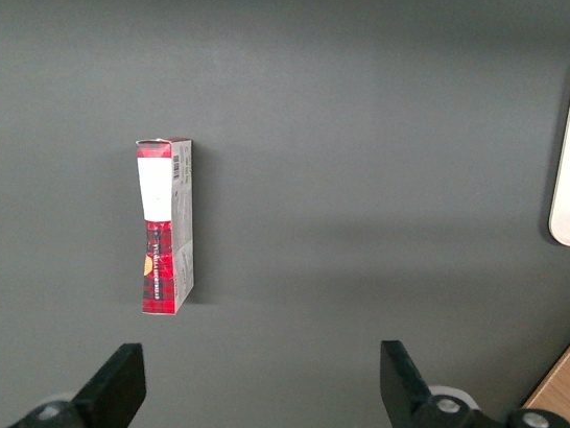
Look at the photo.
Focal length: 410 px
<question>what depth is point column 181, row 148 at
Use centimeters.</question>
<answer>Roughly 46.6 centimeters.</answer>
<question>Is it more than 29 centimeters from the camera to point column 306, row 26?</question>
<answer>Yes.</answer>
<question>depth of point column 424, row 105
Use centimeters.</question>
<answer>Roughly 50.7 centimeters.</answer>
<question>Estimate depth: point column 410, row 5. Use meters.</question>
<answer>Roughly 0.484 meters.</answer>
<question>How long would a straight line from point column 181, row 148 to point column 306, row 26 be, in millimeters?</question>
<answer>Roughly 211 millimeters.</answer>
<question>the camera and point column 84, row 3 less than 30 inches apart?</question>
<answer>Yes.</answer>
